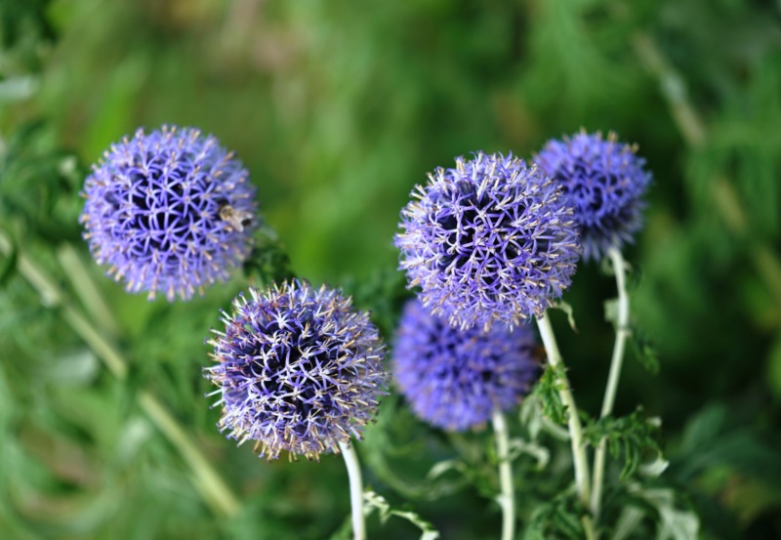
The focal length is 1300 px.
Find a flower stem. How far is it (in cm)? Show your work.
Position in the image: (614, 371)
Edges: (595, 518), (620, 252)
Size in pixels = √((620 - 595)² + (518 - 252)²) = 267 px
Real size ≈ 9.0 cm
Depth = focal length × real size / size in pixels = 1300 × 9.0 / 267 = 43.8 cm
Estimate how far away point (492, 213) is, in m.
0.39
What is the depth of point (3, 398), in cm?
54.9
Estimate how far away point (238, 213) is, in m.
0.43
